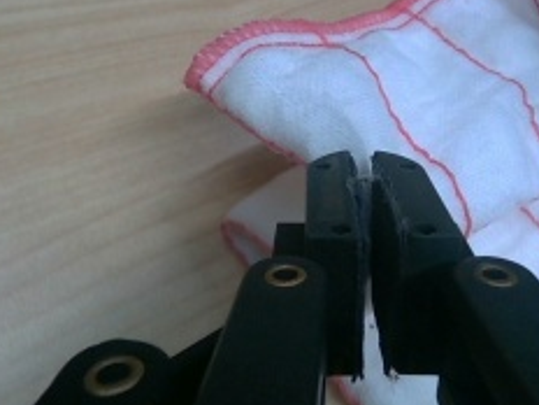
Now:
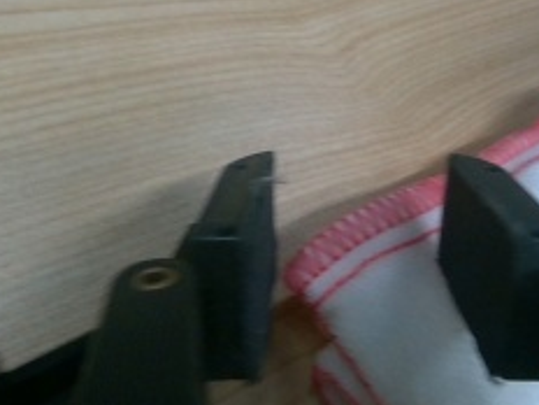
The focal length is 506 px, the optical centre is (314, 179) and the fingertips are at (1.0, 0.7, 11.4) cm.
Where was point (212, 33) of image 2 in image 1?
[158, 17]
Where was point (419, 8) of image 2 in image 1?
out of view
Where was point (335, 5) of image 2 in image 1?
out of view
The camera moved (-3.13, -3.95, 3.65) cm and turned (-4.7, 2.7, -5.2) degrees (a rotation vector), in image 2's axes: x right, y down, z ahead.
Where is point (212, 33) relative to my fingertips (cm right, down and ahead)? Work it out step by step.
Match in image 1: (158, 17)
Lens distortion: small
Without the rotation = (158, 17) rotated by (4.7, -2.7, 5.2) degrees = (144, -48)
Shift in y = -48 - 33 = -81 px
Pixels from centre = -48 - 179 = -227 px
Depth = (focal length × move down - pixels from centre × move ahead) / shift = (506 × (-3.95) - (-227) × 3.65) / (-81) = (-1998.7 - (-828.55)) / (-81) = -1170.15 / (-81) = 14.4 cm
Right of the camera = (x - centre x) × depth / focal length = (212 - 314) × 14.4 / 506 = -2.9 cm
Down from the camera = (y - centre y) × depth / focal length = (33 - 179) × 14.4 / 506 = -4.2 cm
Offset = (right, down, depth) - fingertips = (-2.9, -4.2, 14.4) - (1.0, 0.7, 11.4) = (-3.9, -4.9, 3.0) cm
If I closed now, would that point be between the fingertips? no
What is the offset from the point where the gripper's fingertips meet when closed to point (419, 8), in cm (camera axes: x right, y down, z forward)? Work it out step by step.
Match in image 1: out of view, so can't triangulate
Estimated depth ≈ 17.7 cm
Right of the camera = (x - centre x) × depth / focal length = (419 - 314) × 17.7 / 506 = 3.7 cm
Down from the camera = (y - centre y) × depth / focal length = (8 - 179) × 17.7 / 506 = -6.0 cm
Offset = (right, down, depth) - fingertips = (3.7, -6.0, 17.7) - (1.0, 0.7, 11.4) = (2.7, -6.7, 6.3) cm
If I closed now, would that point be between the fingertips? no
